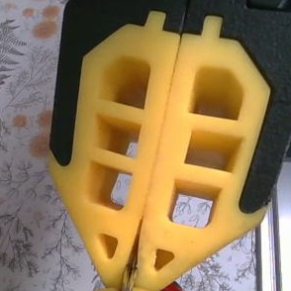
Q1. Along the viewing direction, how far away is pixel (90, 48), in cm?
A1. 8.6

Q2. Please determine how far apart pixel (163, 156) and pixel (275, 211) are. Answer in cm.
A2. 36.8

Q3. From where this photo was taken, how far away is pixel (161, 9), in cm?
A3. 8.3

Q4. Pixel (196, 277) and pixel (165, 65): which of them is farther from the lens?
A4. pixel (196, 277)

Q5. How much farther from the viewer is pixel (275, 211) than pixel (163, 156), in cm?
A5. 33.6

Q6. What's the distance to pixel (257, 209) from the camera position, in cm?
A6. 8.3

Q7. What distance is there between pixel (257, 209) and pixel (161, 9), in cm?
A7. 4.7

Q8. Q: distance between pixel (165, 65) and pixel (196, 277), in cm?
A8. 34.2

